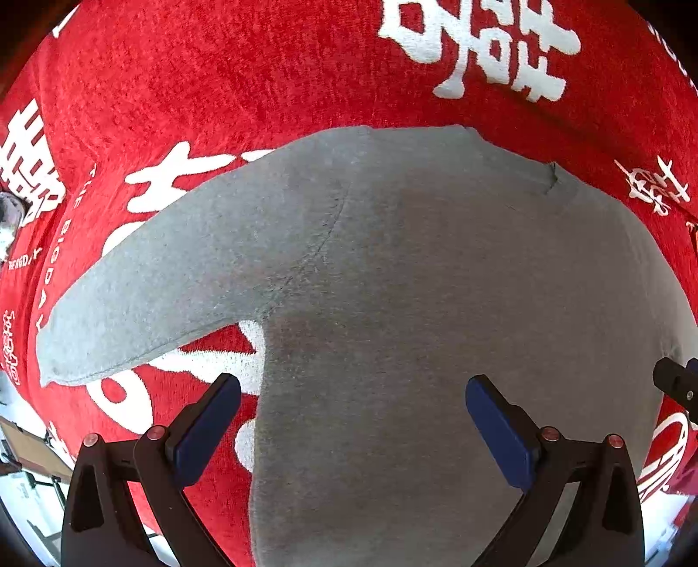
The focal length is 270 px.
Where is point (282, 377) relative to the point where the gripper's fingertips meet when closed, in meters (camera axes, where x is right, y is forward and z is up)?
(-0.041, 0.024, -0.014)

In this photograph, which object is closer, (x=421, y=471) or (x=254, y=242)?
(x=421, y=471)

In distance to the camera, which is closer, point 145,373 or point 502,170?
point 145,373

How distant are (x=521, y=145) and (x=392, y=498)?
0.352 m

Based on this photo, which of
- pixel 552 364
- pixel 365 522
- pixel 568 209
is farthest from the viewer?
pixel 568 209

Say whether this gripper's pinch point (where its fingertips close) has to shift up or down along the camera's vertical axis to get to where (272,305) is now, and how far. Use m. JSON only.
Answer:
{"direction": "up", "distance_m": 0.029}

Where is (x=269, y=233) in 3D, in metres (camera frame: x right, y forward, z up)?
(-0.059, 0.184, 0.046)

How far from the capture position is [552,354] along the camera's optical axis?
17.0cm

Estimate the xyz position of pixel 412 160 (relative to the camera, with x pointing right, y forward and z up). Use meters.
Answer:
(0.053, 0.208, 0.117)

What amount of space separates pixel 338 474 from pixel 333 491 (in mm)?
13

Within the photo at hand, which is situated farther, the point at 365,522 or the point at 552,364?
the point at 552,364

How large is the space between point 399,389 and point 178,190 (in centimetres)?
27.4

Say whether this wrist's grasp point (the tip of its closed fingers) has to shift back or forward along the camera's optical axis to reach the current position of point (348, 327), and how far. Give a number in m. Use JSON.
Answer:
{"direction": "forward", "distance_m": 0.036}

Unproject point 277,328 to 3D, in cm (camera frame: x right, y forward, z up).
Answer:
(-4.5, 16.2, -1.9)

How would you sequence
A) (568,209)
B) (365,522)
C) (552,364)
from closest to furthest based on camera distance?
(365,522)
(552,364)
(568,209)

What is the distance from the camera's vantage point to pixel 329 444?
0.482 feet

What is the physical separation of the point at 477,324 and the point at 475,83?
0.706ft

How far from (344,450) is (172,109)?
37.3 cm

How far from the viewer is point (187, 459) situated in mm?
60

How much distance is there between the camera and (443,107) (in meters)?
0.206

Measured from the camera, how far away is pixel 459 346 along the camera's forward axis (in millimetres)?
168

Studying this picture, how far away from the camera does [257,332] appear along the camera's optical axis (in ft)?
0.581

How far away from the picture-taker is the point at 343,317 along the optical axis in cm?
16.7

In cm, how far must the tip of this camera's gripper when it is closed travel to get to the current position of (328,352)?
3.3

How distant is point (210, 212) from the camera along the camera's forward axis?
0.194 metres

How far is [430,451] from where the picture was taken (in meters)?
0.148

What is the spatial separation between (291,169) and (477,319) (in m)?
0.186
